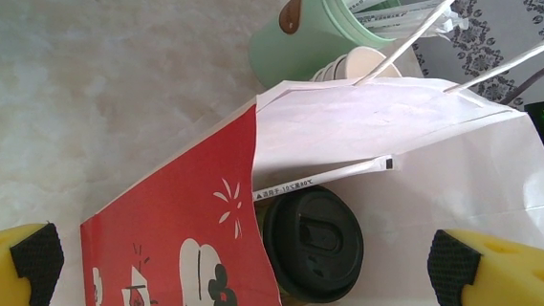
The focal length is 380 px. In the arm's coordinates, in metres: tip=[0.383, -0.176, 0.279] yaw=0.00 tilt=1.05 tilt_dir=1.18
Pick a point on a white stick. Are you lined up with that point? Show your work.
White stick: at (445, 5)
Where the gripper would land, going straight down: (58, 281)
Gap right in the picture ≈ 0.053 m
Gap up in the picture ≈ 0.075 m
Picture right, in the arm's axes = (cos(yaw), sin(yaw)) = (cos(0.00), sin(0.00)) = (1.000, 0.000)
Picture up, in the arm's axes = (-sin(yaw), cos(yaw)) = (0.000, 1.000)
Move = gap right × picture right + gap up × picture up = 0.053 × (1.000, 0.000) + 0.075 × (0.000, 1.000) = (0.053, 0.075) m
New position = tip + move = (0.383, -0.176) + (0.053, 0.075) = (0.436, -0.101) m
Distance to move = √(0.053² + 0.075²) = 0.092 m
Lined up (within 0.02 m)? 0.092 ≥ 0.02, so no
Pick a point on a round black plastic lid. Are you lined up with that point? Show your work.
Round black plastic lid: at (313, 239)
Where the gripper would land, going straight down: (58, 281)
Gap right in the picture ≈ 0.147 m
Gap up in the picture ≈ 0.029 m
Picture right, in the arm's axes = (cos(yaw), sin(yaw)) = (cos(0.00), sin(0.00)) = (1.000, 0.000)
Picture up, in the arm's axes = (-sin(yaw), cos(yaw)) = (0.000, 1.000)
Move = gap right × picture right + gap up × picture up = 0.147 × (1.000, 0.000) + 0.029 × (0.000, 1.000) = (0.147, 0.029) m
New position = tip + move = (0.383, -0.176) + (0.147, 0.029) = (0.530, -0.147) m
Distance to move = √(0.147² + 0.029²) = 0.150 m
Lined up (within 0.02 m)? 0.150 ≥ 0.02, so no
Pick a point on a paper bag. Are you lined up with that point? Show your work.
Paper bag: at (175, 258)
Where the gripper would land, going straight down: (58, 281)
Gap right in the picture ≈ 0.017 m
Gap up in the picture ≈ 0.004 m
Picture right, in the arm's axes = (cos(yaw), sin(yaw)) = (cos(0.00), sin(0.00)) = (1.000, 0.000)
Picture up, in the arm's axes = (-sin(yaw), cos(yaw)) = (0.000, 1.000)
Move = gap right × picture right + gap up × picture up = 0.017 × (1.000, 0.000) + 0.004 × (0.000, 1.000) = (0.017, 0.004) m
New position = tip + move = (0.383, -0.176) + (0.017, 0.004) = (0.400, -0.172) m
Distance to move = √(0.017² + 0.004²) = 0.017 m
Lined up (within 0.02 m)? 0.017 < 0.02, so yes
